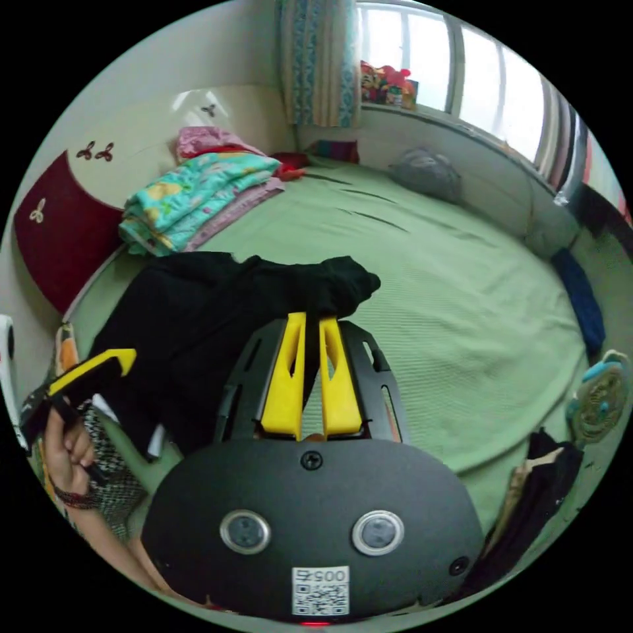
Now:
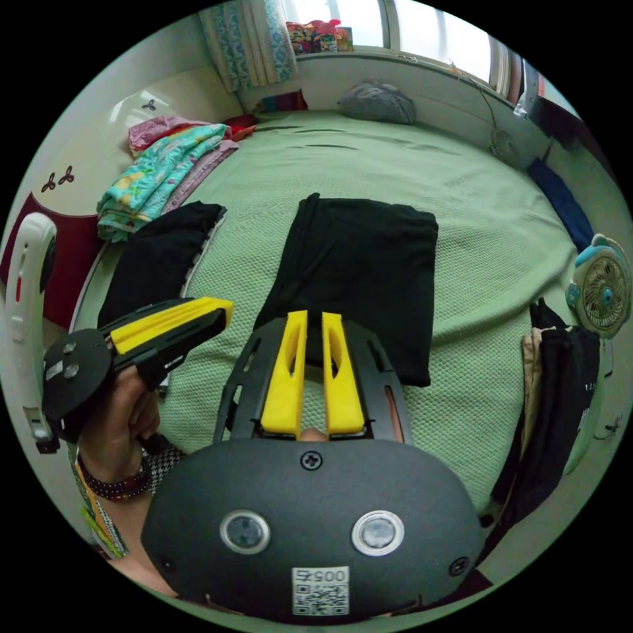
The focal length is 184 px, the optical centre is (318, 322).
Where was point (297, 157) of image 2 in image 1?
[342, 225]
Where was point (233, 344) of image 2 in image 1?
hidden
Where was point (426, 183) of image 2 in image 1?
[466, 289]
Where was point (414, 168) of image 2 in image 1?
[455, 266]
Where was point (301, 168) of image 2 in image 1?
[345, 242]
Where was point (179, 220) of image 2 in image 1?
[202, 269]
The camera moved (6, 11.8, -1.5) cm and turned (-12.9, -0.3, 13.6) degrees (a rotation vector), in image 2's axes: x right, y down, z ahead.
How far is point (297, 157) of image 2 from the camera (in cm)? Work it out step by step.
Match in image 1: (342, 225)
Lens distortion: too large to triangulate
Estimated depth ≈ 46.2 cm
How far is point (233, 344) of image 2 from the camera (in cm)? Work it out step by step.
Match in image 1: hidden, so can't triangulate
Estimated depth ≈ 27.7 cm
